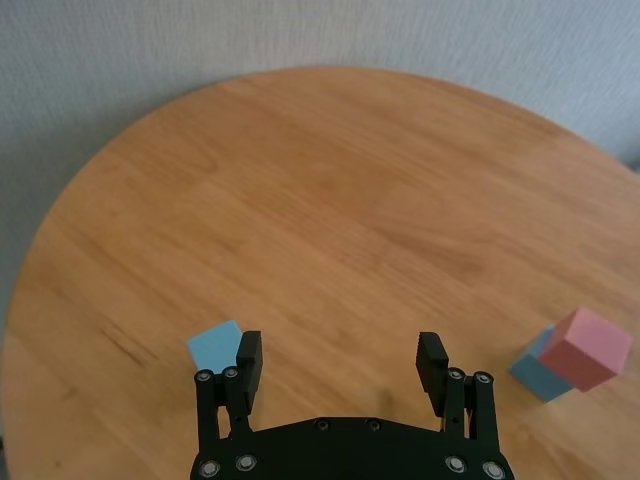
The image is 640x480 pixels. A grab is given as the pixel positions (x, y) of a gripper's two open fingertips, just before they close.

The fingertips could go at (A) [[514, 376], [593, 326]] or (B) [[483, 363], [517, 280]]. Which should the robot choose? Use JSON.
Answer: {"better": "A", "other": "misses"}

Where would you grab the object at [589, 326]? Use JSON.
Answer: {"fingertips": [[525, 330], [609, 389]]}

